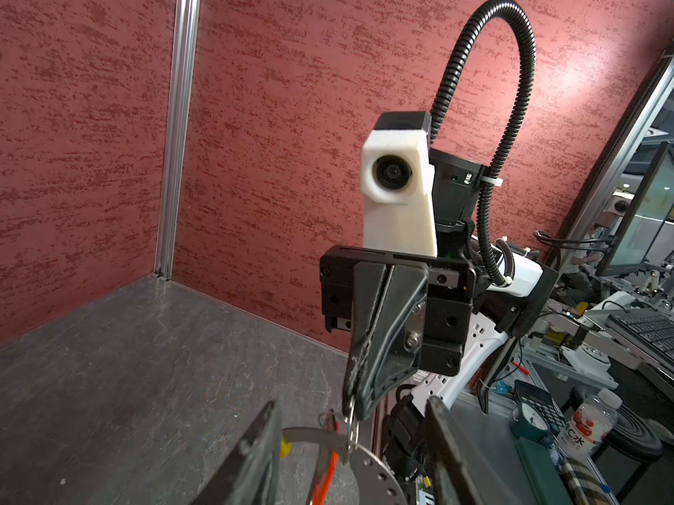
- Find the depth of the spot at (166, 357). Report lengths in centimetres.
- Close to 63.3 centimetres.
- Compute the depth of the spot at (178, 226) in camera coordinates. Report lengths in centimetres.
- Depth: 88.3 centimetres.
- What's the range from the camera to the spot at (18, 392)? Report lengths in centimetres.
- About 49.5 centimetres from the camera.
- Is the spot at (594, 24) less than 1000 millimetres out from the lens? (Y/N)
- Y.
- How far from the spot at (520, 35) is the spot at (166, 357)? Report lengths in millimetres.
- My estimate is 744 millimetres.
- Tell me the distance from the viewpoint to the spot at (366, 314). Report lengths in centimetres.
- About 14.7 centimetres from the camera.
